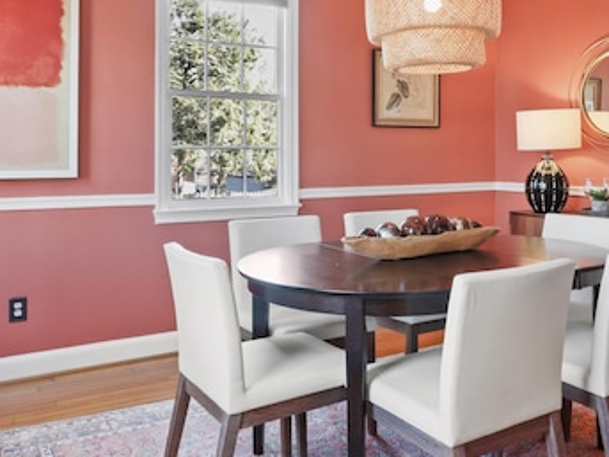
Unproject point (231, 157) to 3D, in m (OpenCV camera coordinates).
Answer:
(-0.46, -0.46, 4.12)

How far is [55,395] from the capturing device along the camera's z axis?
131 inches

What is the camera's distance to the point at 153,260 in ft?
12.7

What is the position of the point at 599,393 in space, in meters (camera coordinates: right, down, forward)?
(0.93, 0.52, 1.99)

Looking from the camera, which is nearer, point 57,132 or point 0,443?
point 0,443

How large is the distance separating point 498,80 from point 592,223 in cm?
243

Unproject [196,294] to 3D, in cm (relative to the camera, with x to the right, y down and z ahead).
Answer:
(-33, 20, 202)

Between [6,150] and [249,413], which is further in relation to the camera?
[6,150]

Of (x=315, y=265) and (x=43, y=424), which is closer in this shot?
(x=315, y=265)

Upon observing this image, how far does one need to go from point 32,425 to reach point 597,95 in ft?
12.8

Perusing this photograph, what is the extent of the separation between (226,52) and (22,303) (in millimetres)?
1886

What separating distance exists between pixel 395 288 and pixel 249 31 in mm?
2712

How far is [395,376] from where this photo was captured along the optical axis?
1.99m

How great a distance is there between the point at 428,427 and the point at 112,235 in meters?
2.48

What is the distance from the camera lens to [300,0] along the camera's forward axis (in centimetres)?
417

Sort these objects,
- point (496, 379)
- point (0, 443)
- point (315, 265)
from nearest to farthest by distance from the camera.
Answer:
point (496, 379)
point (315, 265)
point (0, 443)

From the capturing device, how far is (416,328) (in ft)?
8.64

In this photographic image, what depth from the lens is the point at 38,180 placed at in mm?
3496

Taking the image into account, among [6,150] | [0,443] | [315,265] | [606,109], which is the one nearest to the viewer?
[315,265]

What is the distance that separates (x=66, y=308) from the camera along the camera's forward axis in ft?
11.9

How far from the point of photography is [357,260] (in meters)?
2.39

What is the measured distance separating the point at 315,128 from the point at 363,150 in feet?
1.40

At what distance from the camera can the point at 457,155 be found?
4.93 meters
